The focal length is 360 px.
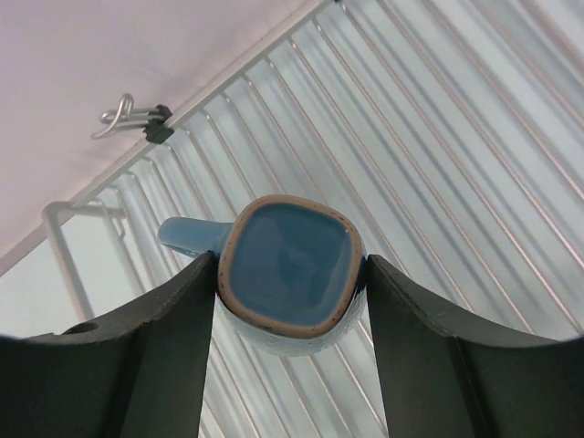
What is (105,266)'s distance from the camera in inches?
15.71

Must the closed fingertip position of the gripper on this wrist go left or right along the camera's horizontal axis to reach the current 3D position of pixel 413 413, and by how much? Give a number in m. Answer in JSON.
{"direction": "right", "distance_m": 0.030}

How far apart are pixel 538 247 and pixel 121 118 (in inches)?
12.54

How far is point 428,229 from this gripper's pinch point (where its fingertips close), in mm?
175

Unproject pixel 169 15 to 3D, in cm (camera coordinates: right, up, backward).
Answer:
(-10.6, 17.2, -29.4)

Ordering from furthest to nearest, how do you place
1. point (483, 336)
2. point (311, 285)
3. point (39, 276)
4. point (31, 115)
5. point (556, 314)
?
1. point (39, 276)
2. point (31, 115)
3. point (556, 314)
4. point (311, 285)
5. point (483, 336)

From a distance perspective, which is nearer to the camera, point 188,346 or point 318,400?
point 188,346

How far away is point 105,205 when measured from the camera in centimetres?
37.3

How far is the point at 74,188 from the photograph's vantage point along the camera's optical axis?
0.392 meters

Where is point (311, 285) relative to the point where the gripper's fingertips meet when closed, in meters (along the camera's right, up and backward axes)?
(0.007, -0.005, 0.026)

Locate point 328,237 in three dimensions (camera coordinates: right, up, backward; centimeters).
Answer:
(1.2, -0.6, -12.8)

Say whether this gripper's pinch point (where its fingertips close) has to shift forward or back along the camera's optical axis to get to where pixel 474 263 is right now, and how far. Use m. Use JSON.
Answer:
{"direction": "forward", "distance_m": 0.125}

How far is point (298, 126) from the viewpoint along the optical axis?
33.1 centimetres

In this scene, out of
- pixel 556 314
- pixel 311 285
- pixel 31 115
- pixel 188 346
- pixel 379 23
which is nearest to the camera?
pixel 188 346

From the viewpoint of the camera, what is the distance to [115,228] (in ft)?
1.304

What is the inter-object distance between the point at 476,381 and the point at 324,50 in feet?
1.074

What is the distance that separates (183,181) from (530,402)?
360 millimetres

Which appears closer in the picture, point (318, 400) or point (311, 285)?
point (311, 285)

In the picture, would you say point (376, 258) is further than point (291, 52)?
No

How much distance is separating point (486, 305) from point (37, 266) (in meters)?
0.494

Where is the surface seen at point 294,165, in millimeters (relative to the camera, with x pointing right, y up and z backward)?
(-2, 51, -330)

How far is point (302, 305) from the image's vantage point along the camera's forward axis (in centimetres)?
12.1

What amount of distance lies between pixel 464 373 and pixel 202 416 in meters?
0.355

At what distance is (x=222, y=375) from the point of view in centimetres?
34.4

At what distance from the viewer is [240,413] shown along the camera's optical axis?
0.335 m

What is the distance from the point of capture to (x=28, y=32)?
0.234m

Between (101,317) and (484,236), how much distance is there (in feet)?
0.881
